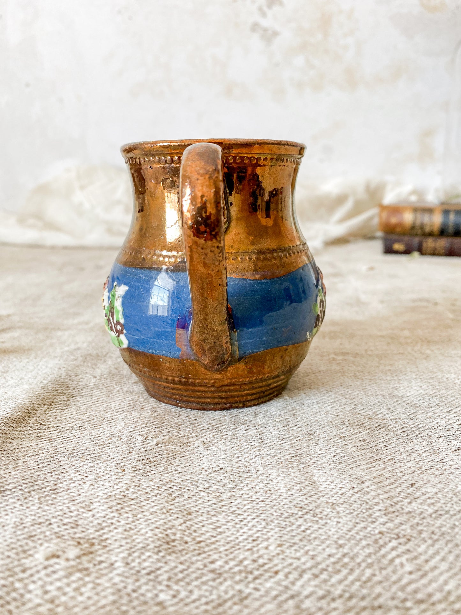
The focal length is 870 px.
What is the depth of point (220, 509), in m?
0.327
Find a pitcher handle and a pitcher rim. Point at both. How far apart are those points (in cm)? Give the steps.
Pitcher handle: pixel (205, 252), depth ≈ 33.1 cm
Pitcher rim: pixel (221, 143), depth ≈ 35.2 cm
Gap across the image ≈ 4.6 cm
Depth gap = 35.2 − 33.1 = 2.1 cm
Total distance = √(gap across the image² + depth gap²) = √(4.6² + 2.1²) = 5.1 cm
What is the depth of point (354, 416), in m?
0.397
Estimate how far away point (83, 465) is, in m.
0.354
